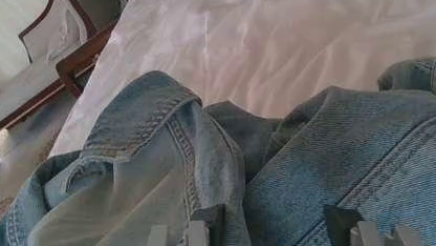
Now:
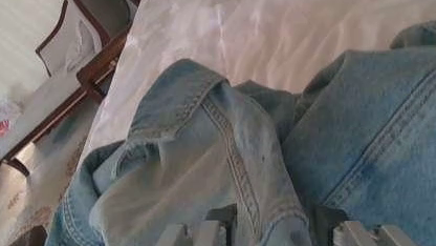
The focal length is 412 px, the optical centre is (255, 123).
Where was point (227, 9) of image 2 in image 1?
[215, 18]
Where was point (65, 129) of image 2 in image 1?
[42, 118]
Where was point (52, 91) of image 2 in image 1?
[31, 79]
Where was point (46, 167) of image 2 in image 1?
[17, 156]
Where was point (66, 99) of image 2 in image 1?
[44, 89]
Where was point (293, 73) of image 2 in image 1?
[275, 94]
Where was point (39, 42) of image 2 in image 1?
[23, 27]
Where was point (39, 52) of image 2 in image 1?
[22, 37]
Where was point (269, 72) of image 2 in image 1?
[250, 89]
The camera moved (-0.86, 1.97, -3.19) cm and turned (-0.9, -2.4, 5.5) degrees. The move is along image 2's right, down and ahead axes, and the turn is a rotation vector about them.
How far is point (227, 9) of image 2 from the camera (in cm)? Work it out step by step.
Same point in image 1: (215, 18)
Lens distortion: small
Without the rotation = (215, 18) rotated by (0.9, 2.4, -5.5) degrees = (222, 15)
Disparity in y = 15 − 9 = 6 px, too small to triangulate
Depth by eye ≈ 90.6 cm
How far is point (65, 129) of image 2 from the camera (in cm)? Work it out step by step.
Same point in image 1: (42, 118)
Lens distortion: small
Without the rotation = (42, 118) rotated by (0.9, 2.4, -5.5) degrees = (64, 131)
Disparity in y = 131 − 129 = 2 px, too small to triangulate
Depth by eye ≈ 378.6 cm
